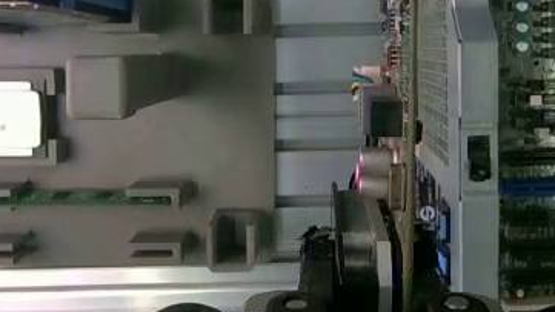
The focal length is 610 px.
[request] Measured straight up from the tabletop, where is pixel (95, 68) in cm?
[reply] It's 14.5 centimeters up.
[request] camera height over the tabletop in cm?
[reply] It's 41.9 centimeters up.
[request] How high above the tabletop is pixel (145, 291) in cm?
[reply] Its height is 0.0 centimeters.
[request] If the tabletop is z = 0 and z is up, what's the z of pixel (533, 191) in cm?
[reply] It's 1.7 centimeters up.
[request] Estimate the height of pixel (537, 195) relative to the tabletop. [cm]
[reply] It's 1.6 centimeters up.
